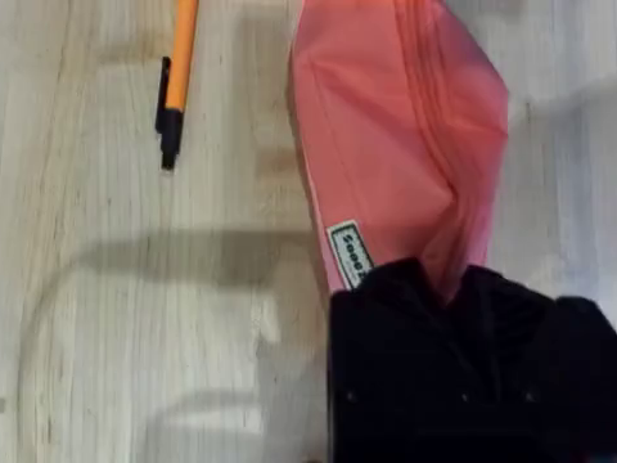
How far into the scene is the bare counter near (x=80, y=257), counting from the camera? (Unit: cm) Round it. About 25 centimeters.
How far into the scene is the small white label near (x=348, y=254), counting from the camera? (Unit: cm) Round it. About 21 centimeters.
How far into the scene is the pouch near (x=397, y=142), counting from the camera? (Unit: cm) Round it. About 21 centimeters.
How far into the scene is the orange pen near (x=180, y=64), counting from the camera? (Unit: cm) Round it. About 26 centimeters.
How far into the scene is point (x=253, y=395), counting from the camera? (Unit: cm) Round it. About 25 centimeters.
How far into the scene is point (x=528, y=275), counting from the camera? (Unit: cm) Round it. About 27 centimeters.
